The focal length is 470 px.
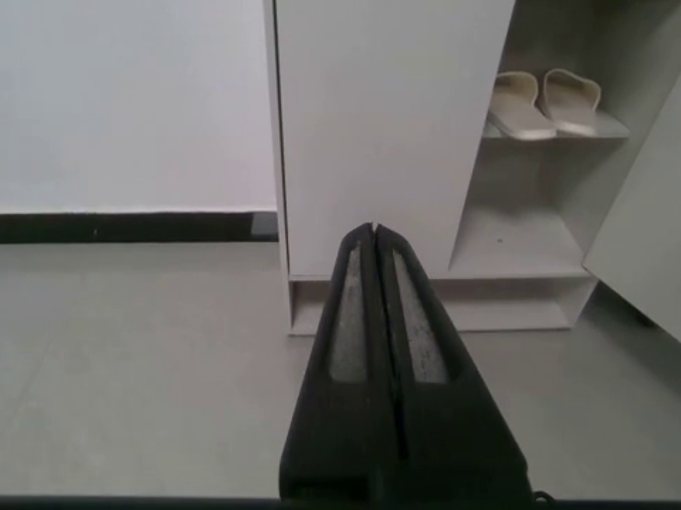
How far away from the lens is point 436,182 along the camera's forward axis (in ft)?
1.803

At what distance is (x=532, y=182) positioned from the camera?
832 millimetres

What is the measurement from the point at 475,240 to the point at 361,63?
0.365 metres

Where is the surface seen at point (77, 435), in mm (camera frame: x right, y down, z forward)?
(-341, 234, 589)

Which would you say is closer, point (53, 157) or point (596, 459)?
point (596, 459)

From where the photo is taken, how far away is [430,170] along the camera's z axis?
21.18 inches

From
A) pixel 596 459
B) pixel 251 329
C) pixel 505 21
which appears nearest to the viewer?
pixel 505 21

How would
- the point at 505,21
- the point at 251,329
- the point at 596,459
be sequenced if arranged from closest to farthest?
the point at 505,21 < the point at 596,459 < the point at 251,329

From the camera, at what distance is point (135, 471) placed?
563 millimetres

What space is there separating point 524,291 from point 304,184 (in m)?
0.460

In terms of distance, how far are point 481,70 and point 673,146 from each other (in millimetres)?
244

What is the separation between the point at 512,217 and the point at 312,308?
1.169 ft

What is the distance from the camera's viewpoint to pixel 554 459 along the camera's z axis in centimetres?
59.9

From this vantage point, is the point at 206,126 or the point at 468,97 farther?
the point at 206,126

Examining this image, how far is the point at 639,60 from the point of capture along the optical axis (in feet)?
1.883

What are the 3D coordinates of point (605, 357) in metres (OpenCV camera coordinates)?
(0.414, 0.161, 0.725)

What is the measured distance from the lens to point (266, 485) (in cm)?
55.5

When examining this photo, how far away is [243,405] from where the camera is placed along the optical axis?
2.076ft

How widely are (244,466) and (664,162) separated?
2.018ft

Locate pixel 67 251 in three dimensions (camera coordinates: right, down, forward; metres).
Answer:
(-0.500, -0.006, 0.840)

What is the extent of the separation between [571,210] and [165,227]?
2.275ft

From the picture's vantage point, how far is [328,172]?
1.718ft

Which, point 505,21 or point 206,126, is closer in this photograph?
point 505,21
